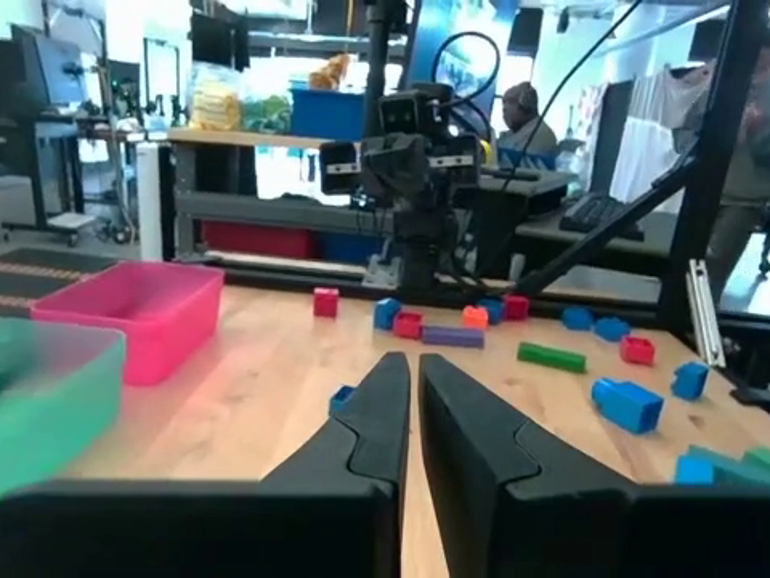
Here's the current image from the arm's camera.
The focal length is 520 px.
> Approaching the blue brick at (387, 305) to sweep it apart from the blue block at (629, 403): come at it from the right or left, in camera terms?
Right.
> If you crop this photo a little at a time from the top edge, which of the blue block at (629, 403) or the blue brick at (387, 305) gets cut off first?
The blue brick.
> Suppose the planner mirrors the frame horizontally. Which side, left or right, holds the blue block at (629, 403)?
Left.
> Which of the red block at (637, 345) or the blue brick at (387, 305) could be slid right, as the camera sees it, without getting any closer to the other?
The red block.
